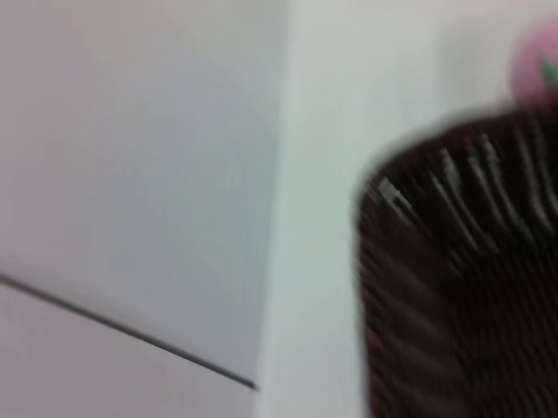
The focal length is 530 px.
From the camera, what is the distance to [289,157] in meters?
0.495

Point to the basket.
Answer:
(454, 287)

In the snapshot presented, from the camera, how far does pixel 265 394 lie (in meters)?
0.397

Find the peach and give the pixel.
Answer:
(533, 70)
